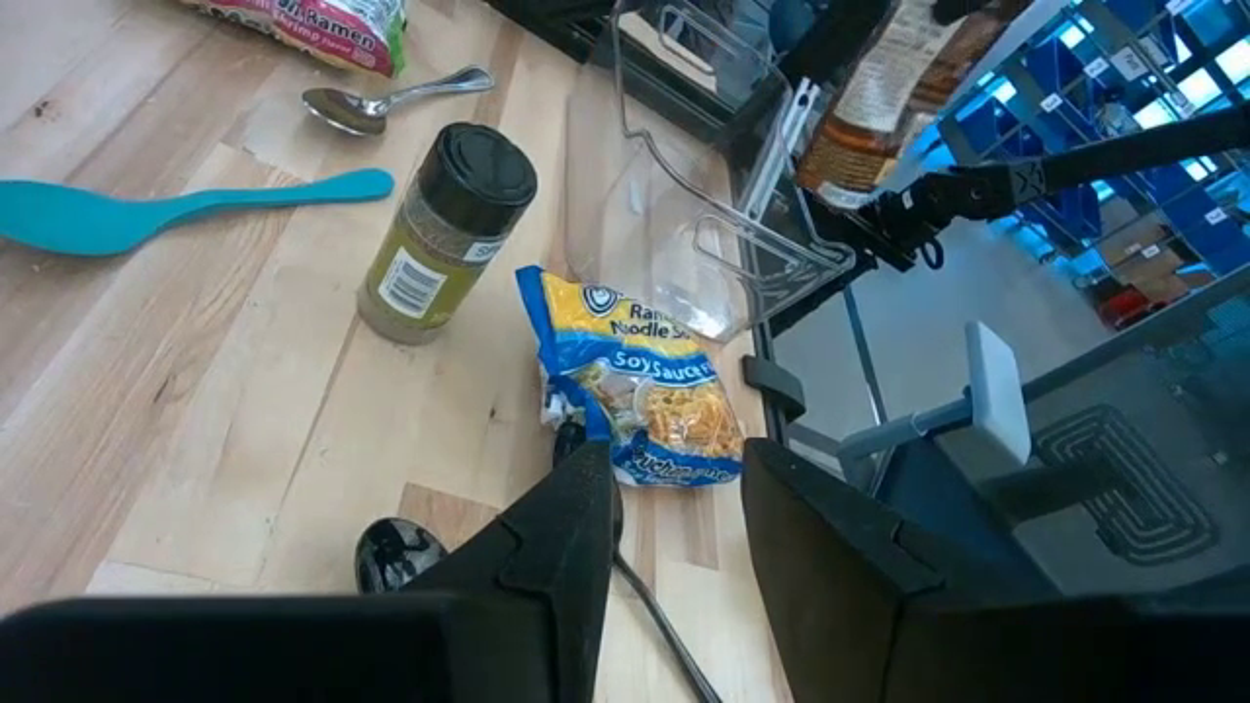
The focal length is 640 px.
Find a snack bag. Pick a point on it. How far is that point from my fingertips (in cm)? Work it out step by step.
Where the fingertips would meet: pixel (687, 468), depth ~ 11.0 cm
Snack bag: pixel (627, 368), depth ~ 33.2 cm
Forward = object depth - fingertip depth = 33.2 - 11.0 = 22.2 cm
Right of the fingertips ~ -1.1 cm
Down from the fingertips ~ -1.4 cm
Distance = sqrt(forward**2 + right**2 + down**2) = sqrt(22.2**2 + (-1.1)**2 + (-1.4)**2) = 22.3 cm
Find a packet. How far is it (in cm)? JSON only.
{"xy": [348, 30], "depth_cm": 36.2}
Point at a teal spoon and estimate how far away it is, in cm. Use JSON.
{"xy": [67, 221], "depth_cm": 24.2}
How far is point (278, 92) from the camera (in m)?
0.353
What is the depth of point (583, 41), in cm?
56.9
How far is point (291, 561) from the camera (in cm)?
23.4
